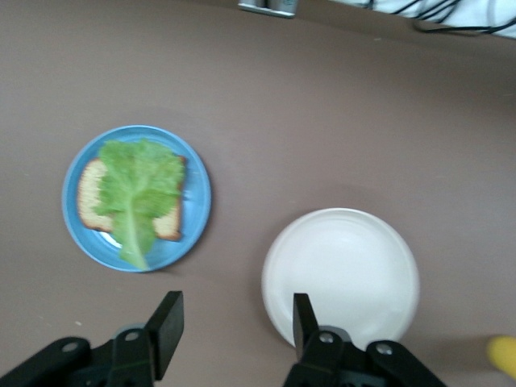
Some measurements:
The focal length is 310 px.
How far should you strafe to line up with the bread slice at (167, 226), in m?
left: 0.111m
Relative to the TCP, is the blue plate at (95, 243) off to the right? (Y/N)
N
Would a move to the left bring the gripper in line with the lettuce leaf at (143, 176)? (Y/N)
Y
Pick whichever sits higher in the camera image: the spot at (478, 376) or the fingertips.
the fingertips
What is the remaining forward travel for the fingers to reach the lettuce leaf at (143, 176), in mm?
245mm
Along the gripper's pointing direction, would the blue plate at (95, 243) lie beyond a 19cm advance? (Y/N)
Y
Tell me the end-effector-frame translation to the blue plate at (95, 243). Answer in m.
left: 0.212m; down: 0.037m; forward: 0.260m
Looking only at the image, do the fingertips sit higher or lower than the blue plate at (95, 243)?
lower
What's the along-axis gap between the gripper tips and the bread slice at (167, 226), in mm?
255mm
